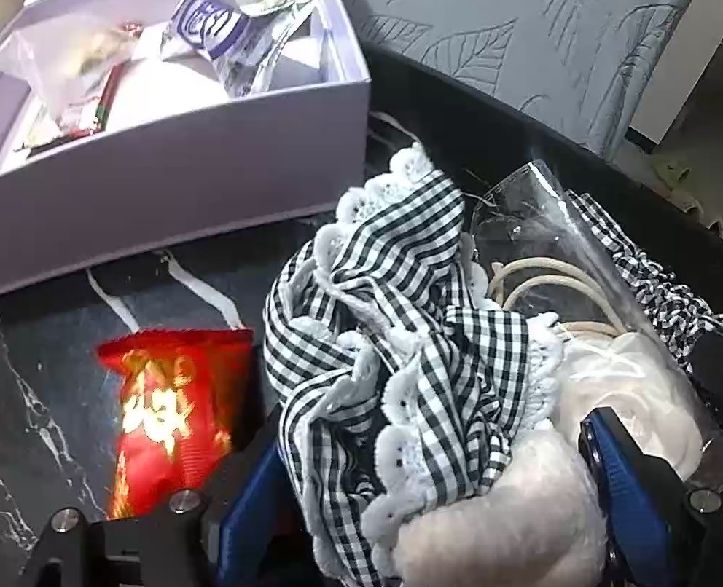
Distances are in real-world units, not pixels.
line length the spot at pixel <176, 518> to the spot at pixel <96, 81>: 25.3 cm
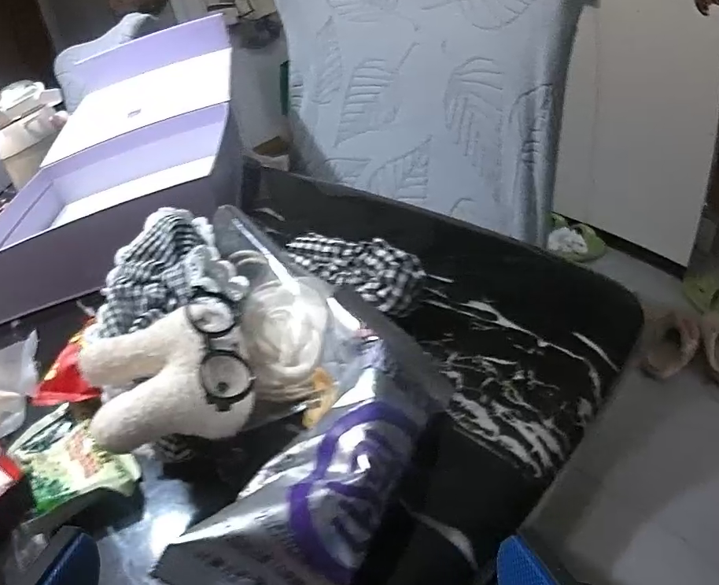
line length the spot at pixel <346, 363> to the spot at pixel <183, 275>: 8.4 cm
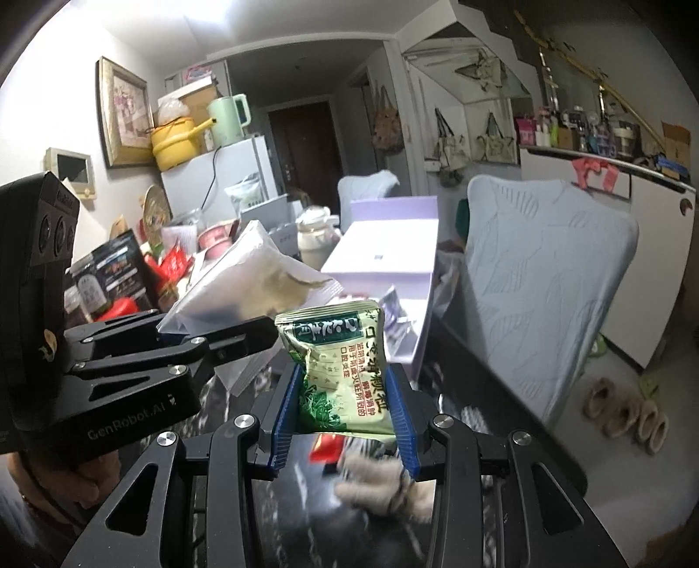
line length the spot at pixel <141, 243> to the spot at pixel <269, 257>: 101.7 cm
